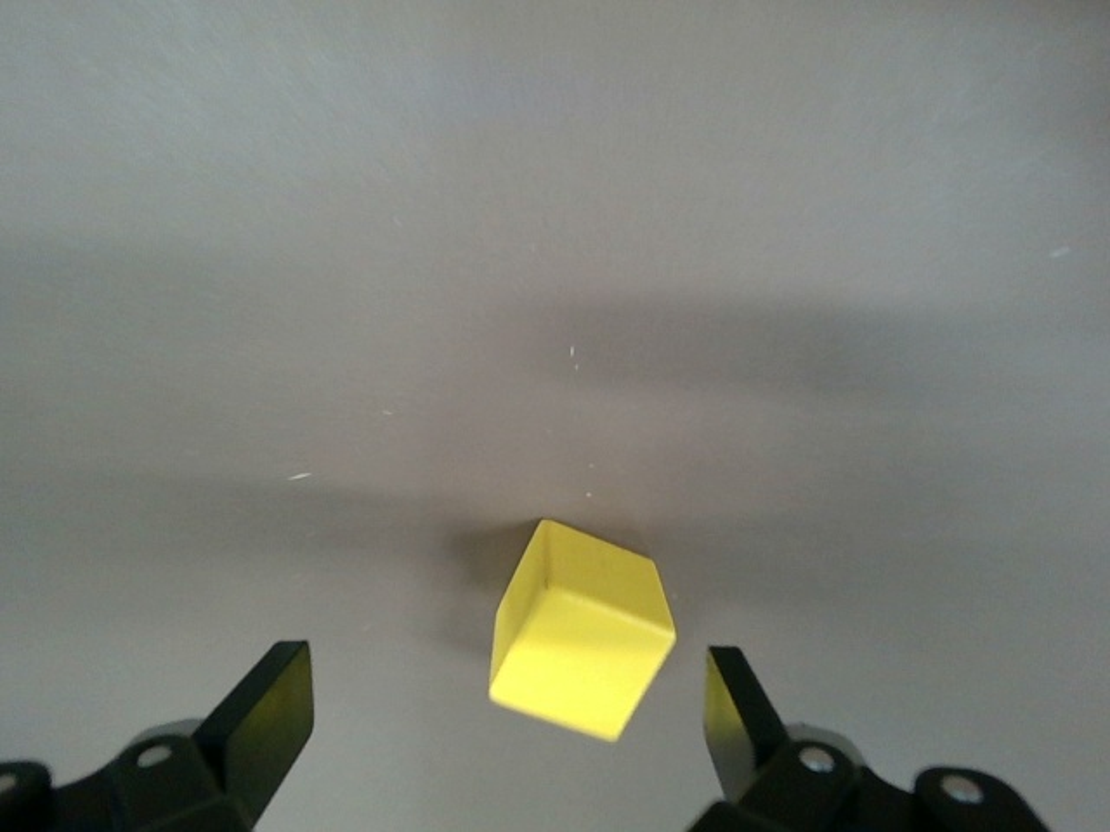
Could you tell me whether the block seen at x=583, y=631 would fit into a gap 10 centimeters wide?
Yes
